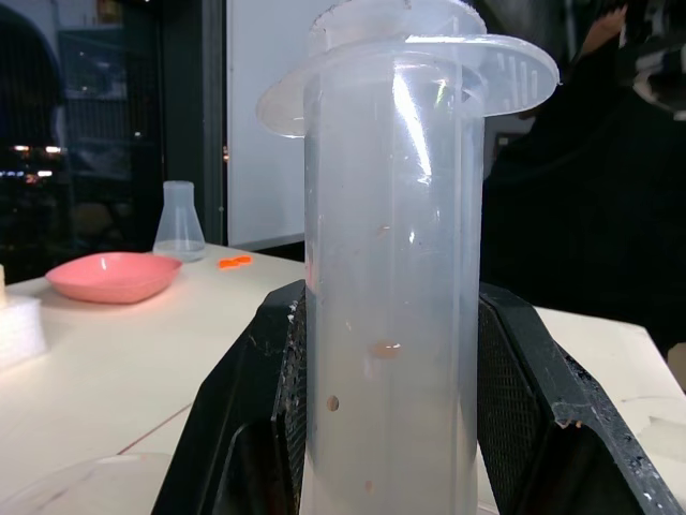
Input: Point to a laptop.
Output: laptop not found
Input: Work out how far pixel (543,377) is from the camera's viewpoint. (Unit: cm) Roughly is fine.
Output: 6
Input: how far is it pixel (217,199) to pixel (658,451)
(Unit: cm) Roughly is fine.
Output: 108
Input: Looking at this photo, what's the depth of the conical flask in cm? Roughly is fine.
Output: 75
